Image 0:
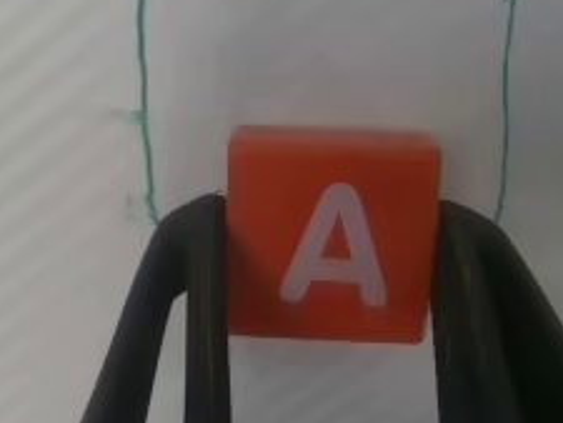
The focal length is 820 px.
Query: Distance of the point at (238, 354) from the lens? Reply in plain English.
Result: Estimated at 142 mm.
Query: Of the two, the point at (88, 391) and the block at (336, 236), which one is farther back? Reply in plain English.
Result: It would be the point at (88, 391).
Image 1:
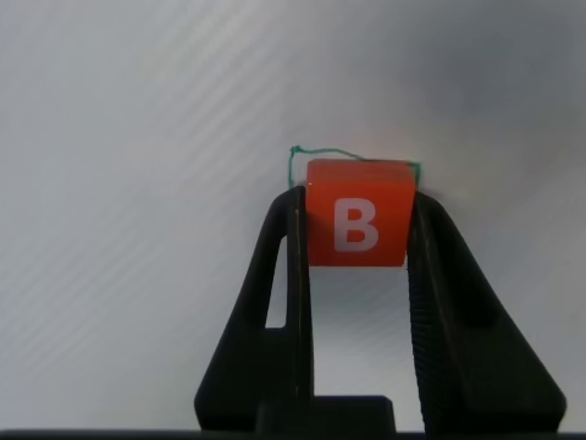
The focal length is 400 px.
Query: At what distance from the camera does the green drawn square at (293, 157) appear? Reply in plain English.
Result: Maybe 120 mm.
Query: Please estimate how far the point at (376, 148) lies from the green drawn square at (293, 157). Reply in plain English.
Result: I'd say 25 mm.
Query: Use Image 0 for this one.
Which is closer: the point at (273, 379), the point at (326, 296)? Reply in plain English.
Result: The closer one is the point at (326, 296).
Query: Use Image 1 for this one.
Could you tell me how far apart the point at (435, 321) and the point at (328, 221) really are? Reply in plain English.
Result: approx 42 mm
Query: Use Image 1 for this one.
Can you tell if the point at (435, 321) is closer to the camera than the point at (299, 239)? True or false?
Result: True.
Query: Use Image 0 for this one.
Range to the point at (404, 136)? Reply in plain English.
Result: Looks like 123 mm.
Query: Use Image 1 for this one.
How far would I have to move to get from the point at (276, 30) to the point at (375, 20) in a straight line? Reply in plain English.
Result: Estimated: 26 mm.
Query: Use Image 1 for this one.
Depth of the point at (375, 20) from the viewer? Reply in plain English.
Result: 99 mm from the camera.
